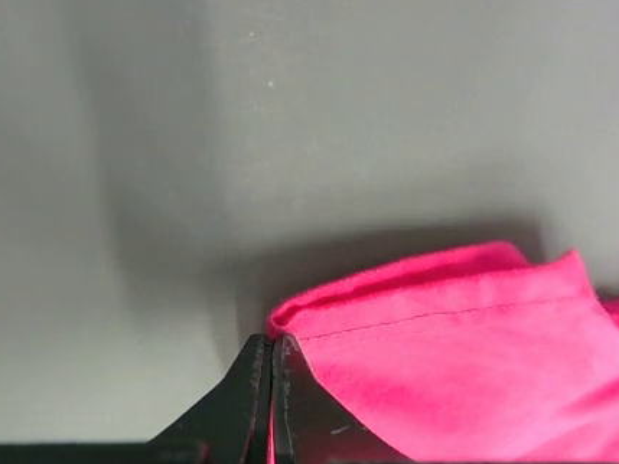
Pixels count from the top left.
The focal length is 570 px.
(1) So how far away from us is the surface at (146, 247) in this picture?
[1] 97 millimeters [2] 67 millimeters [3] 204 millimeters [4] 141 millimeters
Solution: 4
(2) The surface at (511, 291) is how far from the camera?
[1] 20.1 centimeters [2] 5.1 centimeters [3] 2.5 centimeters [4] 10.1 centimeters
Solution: 1
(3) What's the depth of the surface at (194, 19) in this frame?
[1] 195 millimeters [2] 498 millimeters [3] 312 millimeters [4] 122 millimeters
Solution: 4
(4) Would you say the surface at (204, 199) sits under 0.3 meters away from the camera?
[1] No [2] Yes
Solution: 2
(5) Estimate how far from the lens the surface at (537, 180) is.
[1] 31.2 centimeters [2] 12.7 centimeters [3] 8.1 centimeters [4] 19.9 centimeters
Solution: 4
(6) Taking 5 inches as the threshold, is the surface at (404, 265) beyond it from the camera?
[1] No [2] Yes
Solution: 2
